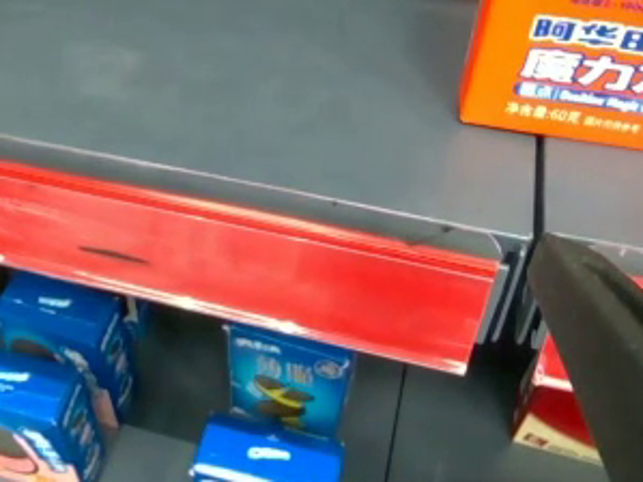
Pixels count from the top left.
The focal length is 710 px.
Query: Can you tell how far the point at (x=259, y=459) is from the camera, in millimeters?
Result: About 465 mm
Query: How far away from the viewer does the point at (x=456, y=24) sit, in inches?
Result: About 12.3 in
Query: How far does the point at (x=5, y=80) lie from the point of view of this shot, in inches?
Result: About 10.5 in
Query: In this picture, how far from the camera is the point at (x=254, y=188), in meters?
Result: About 0.236 m
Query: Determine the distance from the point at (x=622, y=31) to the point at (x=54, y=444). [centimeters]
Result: About 43.1 cm
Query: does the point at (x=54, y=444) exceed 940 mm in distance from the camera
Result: No
